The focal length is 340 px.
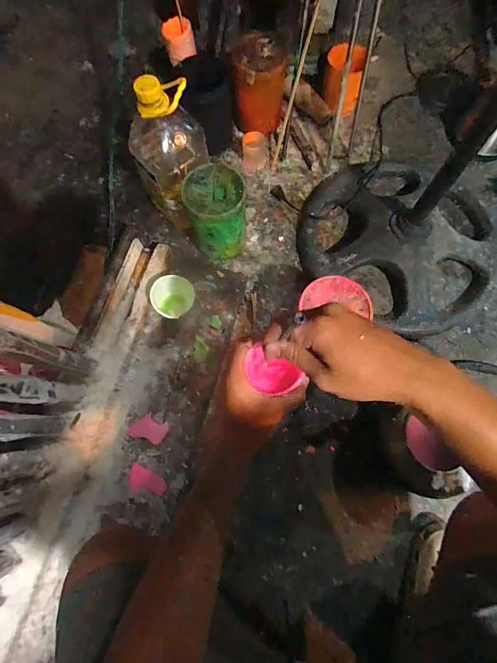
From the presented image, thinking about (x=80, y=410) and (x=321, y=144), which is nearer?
(x=80, y=410)

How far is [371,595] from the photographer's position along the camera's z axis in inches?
25.35

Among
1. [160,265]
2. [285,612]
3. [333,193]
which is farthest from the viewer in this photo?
[333,193]

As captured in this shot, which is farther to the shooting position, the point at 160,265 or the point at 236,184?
the point at 160,265

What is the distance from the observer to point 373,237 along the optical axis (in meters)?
0.80

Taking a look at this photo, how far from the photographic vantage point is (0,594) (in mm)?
578

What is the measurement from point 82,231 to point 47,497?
73.3 centimetres

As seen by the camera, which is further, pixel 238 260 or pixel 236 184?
pixel 238 260

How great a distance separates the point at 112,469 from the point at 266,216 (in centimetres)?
70.7

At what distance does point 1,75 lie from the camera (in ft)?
3.87

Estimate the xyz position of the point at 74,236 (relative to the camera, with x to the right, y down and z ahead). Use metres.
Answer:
(-0.521, -0.285, 1.009)

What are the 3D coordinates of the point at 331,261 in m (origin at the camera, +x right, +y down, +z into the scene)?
(0.204, -0.172, 0.824)

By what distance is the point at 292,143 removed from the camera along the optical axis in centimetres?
95.5

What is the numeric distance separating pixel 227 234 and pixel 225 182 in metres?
0.11

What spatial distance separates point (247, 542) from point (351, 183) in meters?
0.89

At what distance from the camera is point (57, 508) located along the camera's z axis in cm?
63.8

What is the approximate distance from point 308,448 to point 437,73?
1197mm

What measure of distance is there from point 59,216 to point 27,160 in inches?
9.35

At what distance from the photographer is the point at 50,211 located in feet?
3.23

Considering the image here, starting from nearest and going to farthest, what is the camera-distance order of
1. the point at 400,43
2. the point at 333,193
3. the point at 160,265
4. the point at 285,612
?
1. the point at 285,612
2. the point at 160,265
3. the point at 333,193
4. the point at 400,43

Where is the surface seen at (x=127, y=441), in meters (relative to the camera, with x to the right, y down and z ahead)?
(-0.257, 0.234, 0.716)

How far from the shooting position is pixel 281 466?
0.73m

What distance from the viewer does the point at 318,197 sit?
906 mm
